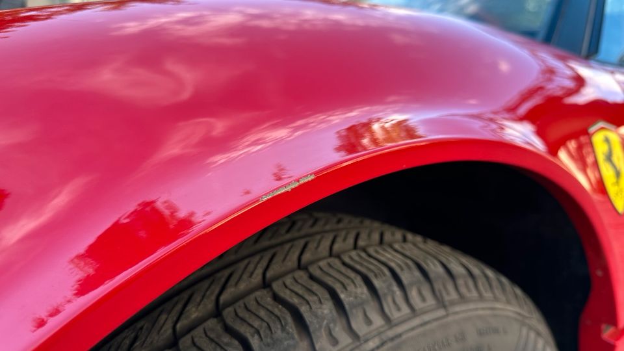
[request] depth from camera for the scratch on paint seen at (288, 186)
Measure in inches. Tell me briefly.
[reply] The camera is separated from the scratch on paint seen at (288, 186) by 19.2 inches.
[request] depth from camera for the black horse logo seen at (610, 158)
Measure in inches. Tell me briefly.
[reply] The camera is separated from the black horse logo seen at (610, 158) by 28.2 inches.
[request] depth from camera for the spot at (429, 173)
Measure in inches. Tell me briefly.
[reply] The camera is separated from the spot at (429, 173) by 29.9 inches.
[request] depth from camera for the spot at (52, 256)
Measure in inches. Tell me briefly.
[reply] The camera is separated from the spot at (52, 256) by 17.2 inches.
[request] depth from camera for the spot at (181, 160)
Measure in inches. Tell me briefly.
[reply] The camera is separated from the spot at (181, 160) by 18.9 inches.
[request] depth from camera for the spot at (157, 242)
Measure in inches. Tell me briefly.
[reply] The camera is separated from the spot at (157, 242) by 17.7 inches.
